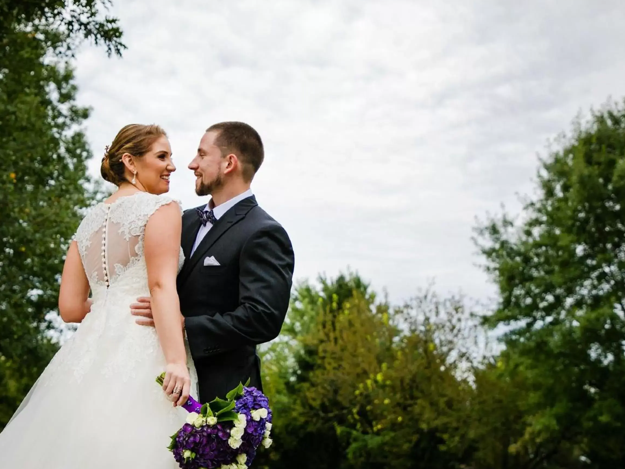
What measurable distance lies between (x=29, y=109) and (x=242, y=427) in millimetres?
18126

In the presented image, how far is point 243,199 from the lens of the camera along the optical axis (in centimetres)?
430

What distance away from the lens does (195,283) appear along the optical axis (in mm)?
4052

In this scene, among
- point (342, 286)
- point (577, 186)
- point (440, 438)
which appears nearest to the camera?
point (577, 186)

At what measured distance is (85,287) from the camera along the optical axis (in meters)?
4.29

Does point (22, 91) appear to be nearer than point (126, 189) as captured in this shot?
No

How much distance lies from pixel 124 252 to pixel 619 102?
2819 cm

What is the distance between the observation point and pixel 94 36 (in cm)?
1009

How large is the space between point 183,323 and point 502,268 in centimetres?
2513

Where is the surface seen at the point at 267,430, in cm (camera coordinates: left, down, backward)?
(20, 90, -356)

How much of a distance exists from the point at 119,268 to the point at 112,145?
0.68 meters

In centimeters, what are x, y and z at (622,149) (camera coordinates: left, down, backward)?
(-1072, -294, -2760)

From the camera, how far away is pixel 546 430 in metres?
26.1

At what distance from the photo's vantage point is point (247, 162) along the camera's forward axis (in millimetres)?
4344

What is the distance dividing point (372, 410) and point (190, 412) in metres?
31.5

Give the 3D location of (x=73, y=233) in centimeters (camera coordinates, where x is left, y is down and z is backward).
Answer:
(661, -3, -2130)

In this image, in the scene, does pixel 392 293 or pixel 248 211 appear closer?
pixel 248 211

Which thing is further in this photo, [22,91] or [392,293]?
[392,293]

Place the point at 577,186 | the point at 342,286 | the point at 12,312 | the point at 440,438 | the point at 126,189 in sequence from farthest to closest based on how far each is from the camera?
1. the point at 342,286
2. the point at 440,438
3. the point at 577,186
4. the point at 12,312
5. the point at 126,189

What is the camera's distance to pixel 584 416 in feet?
82.9

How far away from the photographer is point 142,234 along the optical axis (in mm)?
3910

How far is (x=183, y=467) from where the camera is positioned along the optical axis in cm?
337

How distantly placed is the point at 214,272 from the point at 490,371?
2988cm
